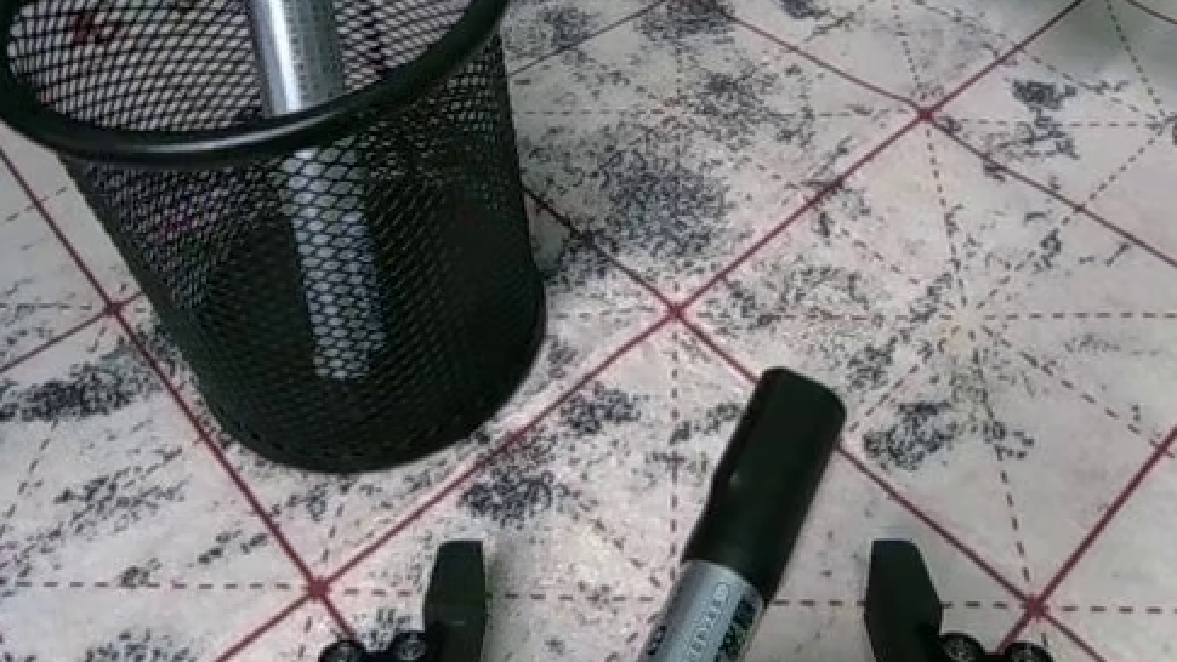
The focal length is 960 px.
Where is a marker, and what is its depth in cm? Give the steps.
Pixel: (765, 486)
Edge pixels: (684, 564), (769, 600)
Span in the image = √((769 - 684)² + (600 - 564)²) = 92 px
Physical span ≈ 1.7 cm
Distance from the camera = focal length · physical span / span in the image = 960 · 1.7 / 92 = 17.7 cm
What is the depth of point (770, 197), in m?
0.259
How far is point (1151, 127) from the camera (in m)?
0.274
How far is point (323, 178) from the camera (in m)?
0.149
